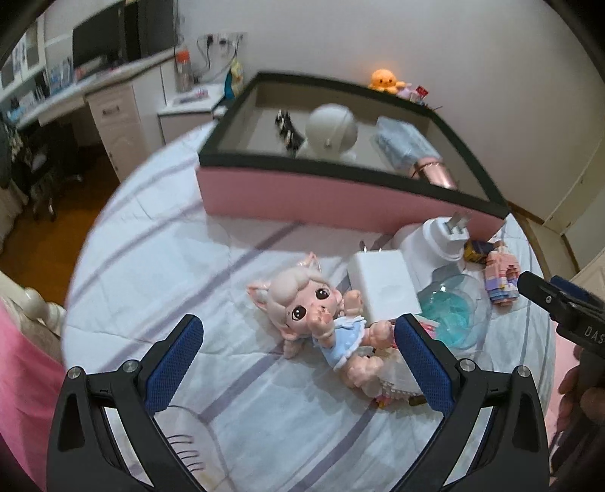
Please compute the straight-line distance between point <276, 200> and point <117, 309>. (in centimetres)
14.0
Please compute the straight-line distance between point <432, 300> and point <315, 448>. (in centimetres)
12.1
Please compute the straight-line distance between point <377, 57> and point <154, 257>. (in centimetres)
141.2
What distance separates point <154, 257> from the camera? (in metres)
0.148
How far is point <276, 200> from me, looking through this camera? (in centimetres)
16.6
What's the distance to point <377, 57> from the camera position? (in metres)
0.903
